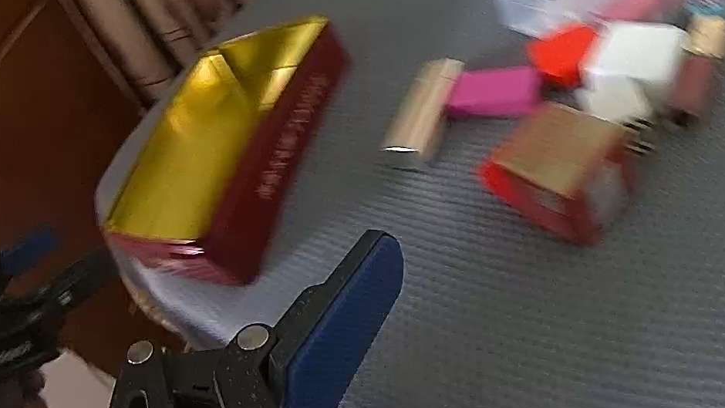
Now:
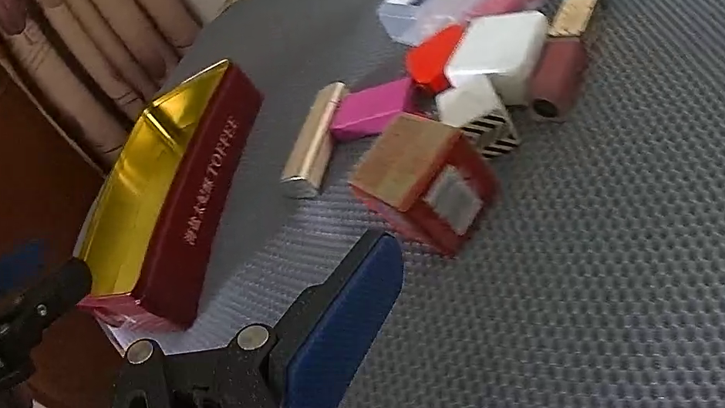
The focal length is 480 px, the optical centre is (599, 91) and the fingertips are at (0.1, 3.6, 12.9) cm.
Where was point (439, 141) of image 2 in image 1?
[599, 135]
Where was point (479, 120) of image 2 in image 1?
[629, 122]
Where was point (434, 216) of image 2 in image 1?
[585, 206]
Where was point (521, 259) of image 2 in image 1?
[650, 256]
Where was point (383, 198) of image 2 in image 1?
[539, 183]
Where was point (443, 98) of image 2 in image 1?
[587, 94]
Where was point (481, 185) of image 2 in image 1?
[628, 183]
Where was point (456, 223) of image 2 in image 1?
[597, 215]
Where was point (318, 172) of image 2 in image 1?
[432, 146]
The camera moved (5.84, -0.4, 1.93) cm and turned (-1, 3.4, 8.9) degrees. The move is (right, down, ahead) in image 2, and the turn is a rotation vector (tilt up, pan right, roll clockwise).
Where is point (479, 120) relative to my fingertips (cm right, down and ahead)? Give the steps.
Match in image 1: (629, 122)
Lens distortion: small
Without the rotation = (629, 122) rotated by (1, -3.4, -8.9) degrees = (604, 111)
Disparity in x = 604 - 479 = 125 px
Pixels from centre = 604 - 599 = 5 px
Depth = (focal length × move right - pixels from centre × move ahead) / disparity = (480 × 5.84 - 5 × 1.93) / 125 = (2803.2 - 9.65) / 125 = 2793.55 / 125 = 22.3 cm
Right of the camera = (x - centre x) × depth / focal length = (479 - 599) × 22.3 / 480 = -5.6 cm
Down from the camera = (y - centre y) × depth / focal length = (120 - 91) × 22.3 / 480 = 1.3 cm
Offset = (right, down, depth) - fingertips = (-5.6, 1.3, 22.3) - (0.1, 3.6, 12.9) = (-5.7, -2.3, 9.4) cm
If I closed now, would that point be between the fingertips? no
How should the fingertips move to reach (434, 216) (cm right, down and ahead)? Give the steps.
Match in image 1: (585, 206)
Lens distortion: too large to triangulate
Estimated depth ≈ 18.8 cm
Right of the camera ≈ -6.9 cm
Down from the camera ≈ 5.3 cm
Offset = (right, down, depth) - fingertips = (-6.9, 5.3, 18.8) - (0.1, 3.6, 12.9) = (-7.0, 1.7, 5.9) cm
If I closed now, would that point be between the fingertips? no
